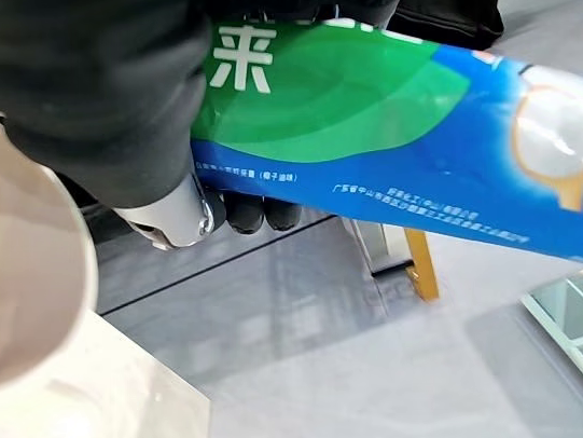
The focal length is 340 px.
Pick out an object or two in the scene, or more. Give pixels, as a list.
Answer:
- tube [383, 145]

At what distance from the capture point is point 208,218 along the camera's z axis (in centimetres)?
10.8

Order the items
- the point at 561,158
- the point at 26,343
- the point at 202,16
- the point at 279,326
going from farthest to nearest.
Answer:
the point at 279,326 > the point at 26,343 > the point at 561,158 > the point at 202,16

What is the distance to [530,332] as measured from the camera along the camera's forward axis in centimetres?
33.1

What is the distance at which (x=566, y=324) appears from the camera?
0.325m

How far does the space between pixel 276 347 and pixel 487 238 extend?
1.060 feet

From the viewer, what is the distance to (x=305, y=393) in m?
0.332

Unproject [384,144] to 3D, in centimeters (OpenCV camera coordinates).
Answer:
(2.2, -1.8, 8.8)

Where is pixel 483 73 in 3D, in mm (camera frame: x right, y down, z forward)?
(43, -32, 84)

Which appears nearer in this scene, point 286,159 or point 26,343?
point 286,159

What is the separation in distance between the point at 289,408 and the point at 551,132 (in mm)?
322

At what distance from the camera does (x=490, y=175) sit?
0.089m

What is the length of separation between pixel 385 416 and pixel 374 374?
40 mm

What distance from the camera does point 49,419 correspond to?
165 millimetres

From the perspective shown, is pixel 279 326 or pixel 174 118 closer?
pixel 174 118

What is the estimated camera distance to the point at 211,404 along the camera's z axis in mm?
346

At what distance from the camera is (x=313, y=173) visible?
9.4 cm

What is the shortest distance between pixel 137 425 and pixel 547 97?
28.6 centimetres
